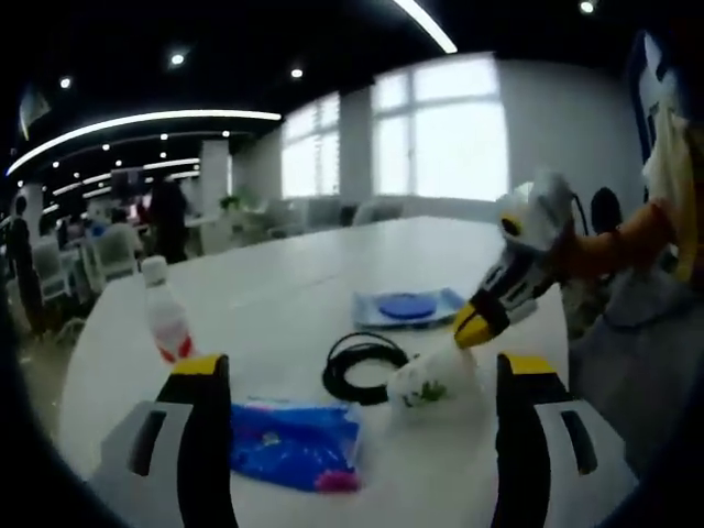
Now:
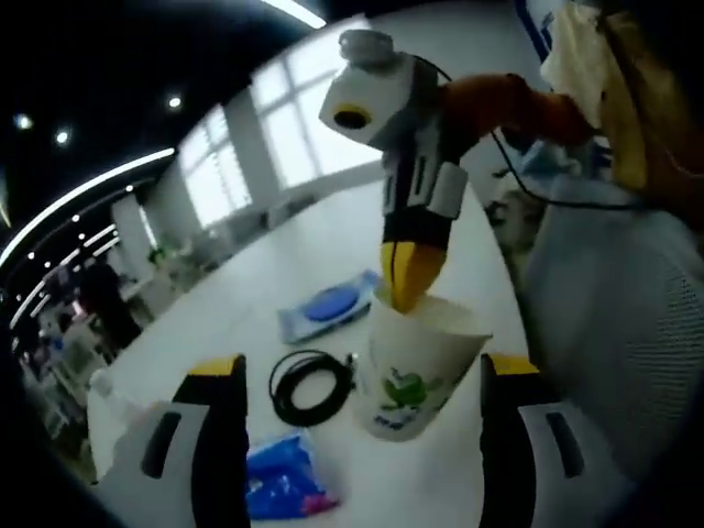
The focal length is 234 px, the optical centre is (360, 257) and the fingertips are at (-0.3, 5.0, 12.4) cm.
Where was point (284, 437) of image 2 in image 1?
[326, 405]
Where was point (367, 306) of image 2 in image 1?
[442, 320]
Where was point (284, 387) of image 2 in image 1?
[340, 361]
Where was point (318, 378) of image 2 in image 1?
[377, 366]
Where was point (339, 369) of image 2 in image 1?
[401, 363]
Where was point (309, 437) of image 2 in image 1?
[360, 411]
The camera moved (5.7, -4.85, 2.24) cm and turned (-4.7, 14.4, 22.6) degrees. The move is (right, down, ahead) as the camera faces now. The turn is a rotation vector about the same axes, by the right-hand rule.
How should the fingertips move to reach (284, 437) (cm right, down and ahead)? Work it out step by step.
Same point in image 1: (326, 405)
Lens distortion: too large to triangulate
Depth by eye: about 19.9 cm
Right of the camera: about -8.8 cm
Down from the camera: about 20.6 cm
Offset = (right, down, depth) - fingertips = (-8.8, 20.6, 19.9) - (-0.3, 5.0, 12.4) = (-8.5, 15.6, 7.5) cm
Between the fingers? no
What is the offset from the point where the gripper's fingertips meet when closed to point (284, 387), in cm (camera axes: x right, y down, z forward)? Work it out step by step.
Same point in image 1: (340, 361)
Lens distortion: too large to triangulate
Depth by eye: about 27.1 cm
Right of the camera: about -10.4 cm
Down from the camera: about 17.7 cm
Offset = (right, down, depth) - fingertips = (-10.4, 17.7, 27.1) - (-0.3, 5.0, 12.4) = (-10.1, 12.7, 14.7) cm
Between the fingers? no
